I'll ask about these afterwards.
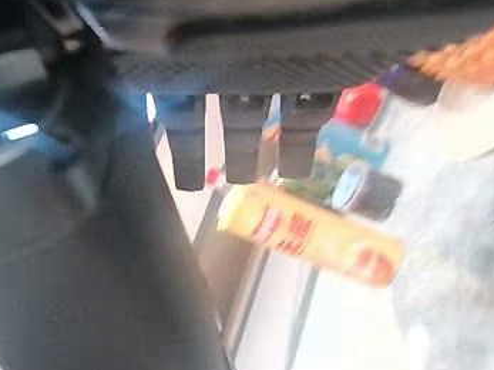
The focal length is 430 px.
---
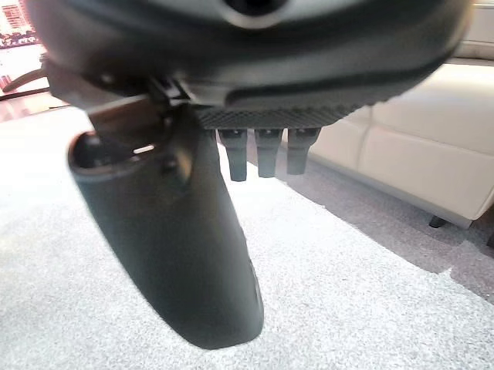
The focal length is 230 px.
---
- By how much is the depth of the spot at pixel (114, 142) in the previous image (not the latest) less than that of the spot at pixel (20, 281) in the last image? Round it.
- 0.52 m.
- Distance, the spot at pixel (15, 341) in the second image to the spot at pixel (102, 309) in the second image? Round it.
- ~0.17 m.
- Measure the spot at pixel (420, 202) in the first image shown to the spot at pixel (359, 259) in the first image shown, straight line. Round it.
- ~0.09 m.
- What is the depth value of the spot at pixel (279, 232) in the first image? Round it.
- ~0.48 m.
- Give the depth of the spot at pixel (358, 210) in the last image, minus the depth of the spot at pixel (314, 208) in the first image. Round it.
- 0.16 m.
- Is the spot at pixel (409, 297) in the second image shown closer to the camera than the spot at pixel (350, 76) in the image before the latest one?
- No.
